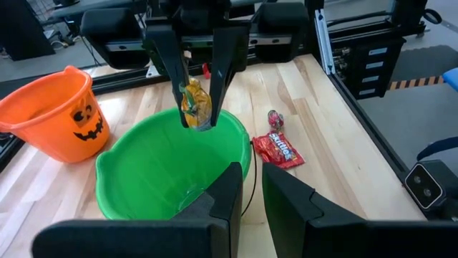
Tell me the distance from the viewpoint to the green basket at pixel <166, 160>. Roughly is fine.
33 centimeters

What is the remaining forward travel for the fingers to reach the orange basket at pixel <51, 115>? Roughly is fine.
25 centimeters

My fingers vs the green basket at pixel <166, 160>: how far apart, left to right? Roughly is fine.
10 centimeters to the left

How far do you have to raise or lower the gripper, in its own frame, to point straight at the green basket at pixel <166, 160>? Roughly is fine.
10 centimeters down

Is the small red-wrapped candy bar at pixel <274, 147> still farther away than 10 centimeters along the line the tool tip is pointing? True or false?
true

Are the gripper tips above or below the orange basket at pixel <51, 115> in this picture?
below

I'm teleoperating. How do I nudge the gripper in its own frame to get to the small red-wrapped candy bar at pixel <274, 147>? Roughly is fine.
6 centimeters to the right, 10 centimeters down, 25 centimeters forward

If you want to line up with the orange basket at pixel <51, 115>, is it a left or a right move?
left

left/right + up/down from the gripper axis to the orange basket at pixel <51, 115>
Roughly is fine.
29 centimeters to the left, 4 centimeters down

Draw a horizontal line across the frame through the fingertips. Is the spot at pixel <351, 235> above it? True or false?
false

